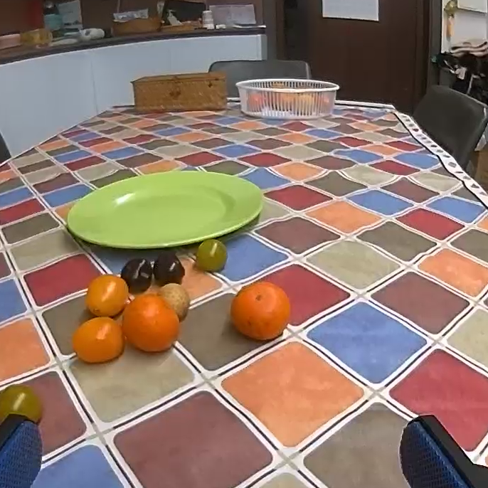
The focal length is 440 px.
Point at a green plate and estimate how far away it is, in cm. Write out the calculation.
Position in the image: (165, 209)
Edge pixels: (67, 222), (261, 198)
Span in pixels = sqrt((261 - 67)**2 + (222 - 198)**2) = 195 px
Real span ~ 21.6 cm
Distance = focal length * real span / span in pixels = 440 * 21.6 / 195 = 48.7 cm
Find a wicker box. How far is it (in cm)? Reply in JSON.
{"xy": [188, 90], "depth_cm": 109.5}
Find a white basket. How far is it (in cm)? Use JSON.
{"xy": [264, 97], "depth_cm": 95.3}
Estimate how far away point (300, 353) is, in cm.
29.1
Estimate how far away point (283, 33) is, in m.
2.18
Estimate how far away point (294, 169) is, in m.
0.63
